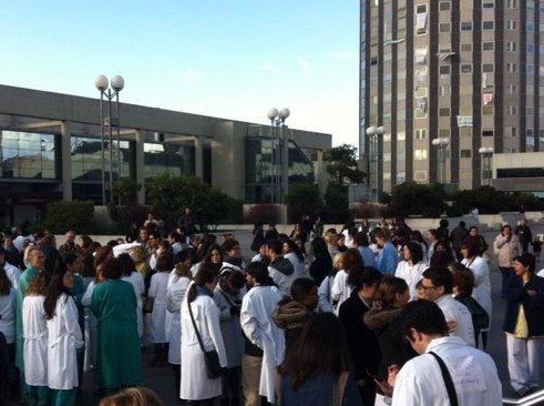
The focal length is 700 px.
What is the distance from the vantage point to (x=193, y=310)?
21.3 feet

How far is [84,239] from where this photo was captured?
12.8 metres

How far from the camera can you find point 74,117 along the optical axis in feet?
161

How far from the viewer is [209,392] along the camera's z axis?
6414 mm

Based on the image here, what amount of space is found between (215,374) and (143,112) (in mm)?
50257

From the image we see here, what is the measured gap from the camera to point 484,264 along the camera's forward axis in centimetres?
908

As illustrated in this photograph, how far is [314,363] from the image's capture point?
3.48 meters

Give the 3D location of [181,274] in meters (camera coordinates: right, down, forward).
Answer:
(-1.07, 0.84, 8.14)

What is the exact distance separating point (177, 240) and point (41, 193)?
3912 cm

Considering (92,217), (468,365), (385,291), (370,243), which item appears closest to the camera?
(468,365)

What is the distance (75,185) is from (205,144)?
572 inches

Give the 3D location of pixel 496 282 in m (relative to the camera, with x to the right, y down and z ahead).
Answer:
(6.19, 2.19, 19.57)

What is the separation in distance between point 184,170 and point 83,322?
5280 centimetres

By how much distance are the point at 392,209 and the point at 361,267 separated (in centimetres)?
3505

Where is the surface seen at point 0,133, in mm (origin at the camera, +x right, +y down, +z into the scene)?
(-18266, -4670, 46281)

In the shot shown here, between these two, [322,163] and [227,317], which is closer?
[227,317]

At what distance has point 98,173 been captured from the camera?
5302cm

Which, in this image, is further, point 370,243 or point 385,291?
point 370,243

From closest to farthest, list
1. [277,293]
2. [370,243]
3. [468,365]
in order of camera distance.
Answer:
[468,365] → [277,293] → [370,243]

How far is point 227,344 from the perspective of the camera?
7002 mm

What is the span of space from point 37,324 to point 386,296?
368cm

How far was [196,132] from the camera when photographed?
6010cm

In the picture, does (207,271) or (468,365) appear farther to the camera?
(207,271)
